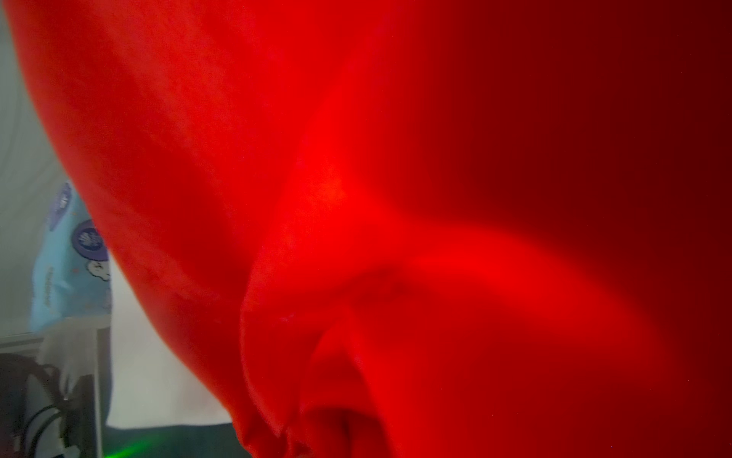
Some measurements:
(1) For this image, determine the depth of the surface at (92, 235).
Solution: 0.238m
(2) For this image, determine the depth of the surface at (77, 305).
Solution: 0.214m
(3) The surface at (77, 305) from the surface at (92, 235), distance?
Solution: 0.060m
